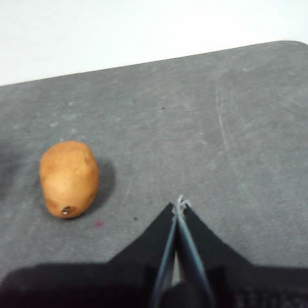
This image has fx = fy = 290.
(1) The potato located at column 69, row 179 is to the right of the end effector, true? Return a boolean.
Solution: false
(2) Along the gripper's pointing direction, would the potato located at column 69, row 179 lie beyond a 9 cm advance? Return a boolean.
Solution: true
